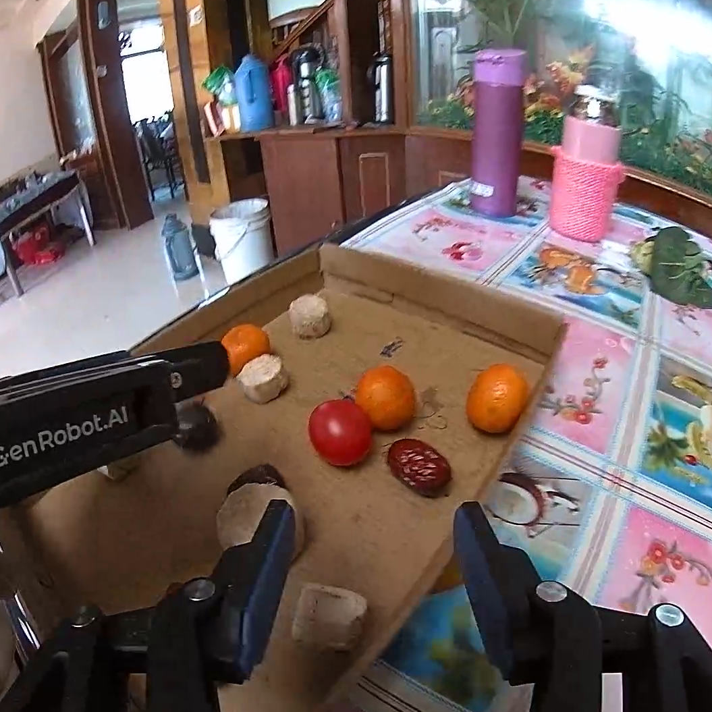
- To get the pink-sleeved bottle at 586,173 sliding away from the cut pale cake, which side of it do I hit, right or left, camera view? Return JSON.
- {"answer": "left"}
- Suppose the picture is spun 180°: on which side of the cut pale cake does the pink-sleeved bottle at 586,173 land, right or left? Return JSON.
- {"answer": "left"}
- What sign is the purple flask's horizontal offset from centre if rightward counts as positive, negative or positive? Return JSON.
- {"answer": "positive"}
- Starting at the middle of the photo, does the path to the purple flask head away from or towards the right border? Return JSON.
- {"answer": "towards"}
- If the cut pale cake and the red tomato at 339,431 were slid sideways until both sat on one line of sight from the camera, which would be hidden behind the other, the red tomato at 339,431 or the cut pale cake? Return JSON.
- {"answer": "the red tomato"}
